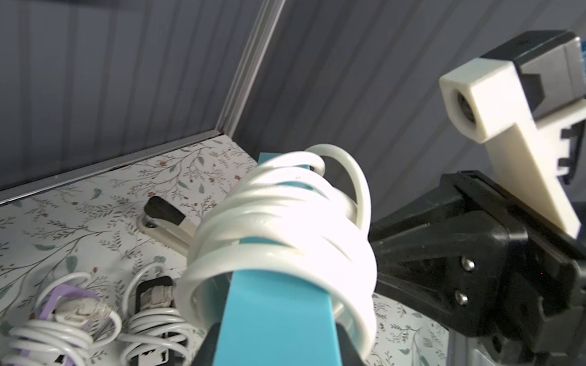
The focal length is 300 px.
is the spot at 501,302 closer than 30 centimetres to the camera yep
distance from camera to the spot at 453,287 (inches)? Close to 6.8 inches.
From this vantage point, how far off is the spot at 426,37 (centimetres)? Roughly 57.2 centimetres.
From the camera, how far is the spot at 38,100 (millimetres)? Estimated at 405 millimetres.
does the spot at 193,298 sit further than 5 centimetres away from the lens yep
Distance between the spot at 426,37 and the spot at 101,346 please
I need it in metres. Roughly 0.683 metres in a straight line.
